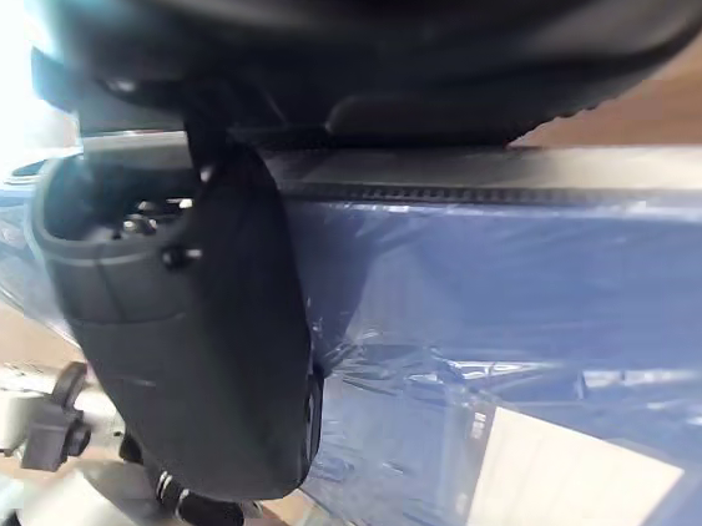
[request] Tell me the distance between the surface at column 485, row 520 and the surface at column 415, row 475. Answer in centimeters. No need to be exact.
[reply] The distance of the surface at column 485, row 520 from the surface at column 415, row 475 is about 3 centimeters.
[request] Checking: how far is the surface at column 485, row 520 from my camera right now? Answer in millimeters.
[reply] Seen from the camera, the surface at column 485, row 520 lies at a depth of 120 millimeters.
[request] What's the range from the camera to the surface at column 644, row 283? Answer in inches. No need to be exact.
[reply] Seen from the camera, the surface at column 644, row 283 lies at a depth of 2 inches.
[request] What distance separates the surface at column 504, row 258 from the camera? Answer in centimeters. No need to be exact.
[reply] The depth of the surface at column 504, row 258 is 6 centimeters.
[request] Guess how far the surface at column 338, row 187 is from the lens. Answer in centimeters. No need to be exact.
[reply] The depth of the surface at column 338, row 187 is 7 centimeters.
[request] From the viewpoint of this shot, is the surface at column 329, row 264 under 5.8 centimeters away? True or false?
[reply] False.
